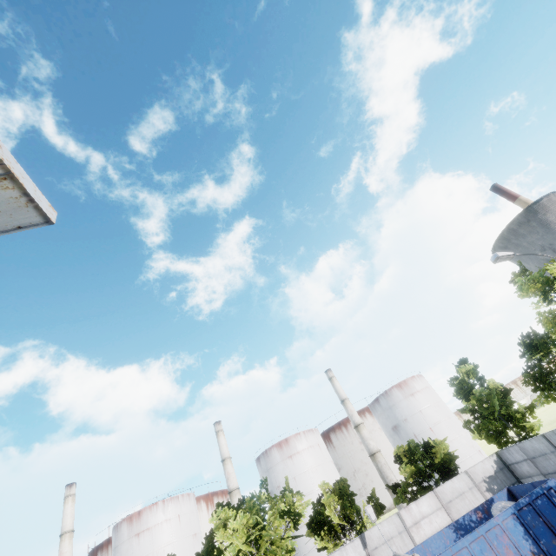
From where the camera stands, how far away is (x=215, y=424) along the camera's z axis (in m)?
52.7

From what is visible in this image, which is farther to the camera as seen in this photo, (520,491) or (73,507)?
(73,507)

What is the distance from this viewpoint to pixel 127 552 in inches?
1599

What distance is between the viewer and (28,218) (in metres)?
2.23

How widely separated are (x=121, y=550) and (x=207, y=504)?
44479 millimetres

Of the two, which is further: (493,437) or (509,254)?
(493,437)

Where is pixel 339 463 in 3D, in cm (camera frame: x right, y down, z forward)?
(1757, 5321, 7975)

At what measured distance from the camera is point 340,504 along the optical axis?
20.5 m

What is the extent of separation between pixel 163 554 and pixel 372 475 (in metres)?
55.8

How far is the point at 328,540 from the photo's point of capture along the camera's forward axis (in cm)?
1956

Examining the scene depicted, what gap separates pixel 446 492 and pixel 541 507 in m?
7.32

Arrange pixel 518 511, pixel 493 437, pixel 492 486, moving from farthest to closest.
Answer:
pixel 493 437 > pixel 492 486 > pixel 518 511

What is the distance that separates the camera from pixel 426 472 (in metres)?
22.7

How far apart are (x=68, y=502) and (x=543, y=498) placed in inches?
2418

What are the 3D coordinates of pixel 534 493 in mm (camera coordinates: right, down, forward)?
(12712, 10647, 13766)

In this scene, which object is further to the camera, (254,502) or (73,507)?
(73,507)

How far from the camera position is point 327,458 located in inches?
1918

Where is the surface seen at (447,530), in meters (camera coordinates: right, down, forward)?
(9.89, 14.70, 16.19)

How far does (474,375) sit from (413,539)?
13.2 meters

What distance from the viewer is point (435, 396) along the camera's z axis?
52.7 metres

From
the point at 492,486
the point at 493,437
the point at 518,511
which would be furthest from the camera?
the point at 493,437

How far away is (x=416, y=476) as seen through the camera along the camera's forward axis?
74.8 ft

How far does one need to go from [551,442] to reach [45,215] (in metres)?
25.0
